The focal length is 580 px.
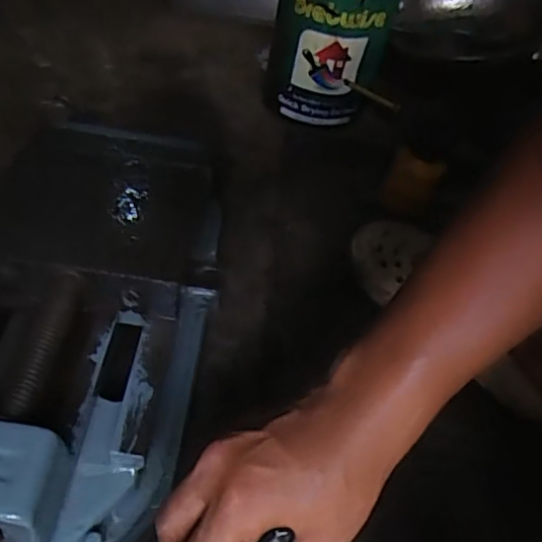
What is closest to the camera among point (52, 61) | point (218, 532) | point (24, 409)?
point (218, 532)

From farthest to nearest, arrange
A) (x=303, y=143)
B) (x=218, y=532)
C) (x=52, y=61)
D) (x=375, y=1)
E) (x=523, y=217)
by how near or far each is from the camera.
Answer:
(x=52, y=61) > (x=303, y=143) > (x=375, y=1) > (x=523, y=217) > (x=218, y=532)

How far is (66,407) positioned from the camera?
1.375ft

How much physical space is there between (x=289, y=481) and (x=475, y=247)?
5.61 inches

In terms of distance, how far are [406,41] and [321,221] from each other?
1.112 feet

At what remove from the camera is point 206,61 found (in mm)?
1063

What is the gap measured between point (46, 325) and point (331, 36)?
1.878 ft

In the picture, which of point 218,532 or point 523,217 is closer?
point 218,532

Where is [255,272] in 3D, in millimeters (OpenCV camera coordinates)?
(-18, 1, 638)

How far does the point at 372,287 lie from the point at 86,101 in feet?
1.885

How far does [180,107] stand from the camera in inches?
36.11

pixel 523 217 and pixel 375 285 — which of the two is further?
pixel 375 285

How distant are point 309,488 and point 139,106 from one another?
0.766m

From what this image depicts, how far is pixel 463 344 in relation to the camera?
292 millimetres

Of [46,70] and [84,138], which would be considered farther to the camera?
[46,70]

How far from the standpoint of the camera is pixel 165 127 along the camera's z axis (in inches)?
34.08

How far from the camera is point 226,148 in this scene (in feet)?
2.731

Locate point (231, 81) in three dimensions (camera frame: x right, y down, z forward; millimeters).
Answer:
(-73, -340, 1039)

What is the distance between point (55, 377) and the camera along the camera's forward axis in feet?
1.390

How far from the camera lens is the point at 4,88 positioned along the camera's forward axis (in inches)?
35.71

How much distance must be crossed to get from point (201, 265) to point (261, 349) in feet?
0.358

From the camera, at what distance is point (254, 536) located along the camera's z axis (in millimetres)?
252

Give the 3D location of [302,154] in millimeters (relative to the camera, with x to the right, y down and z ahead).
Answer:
(44, -170, 852)
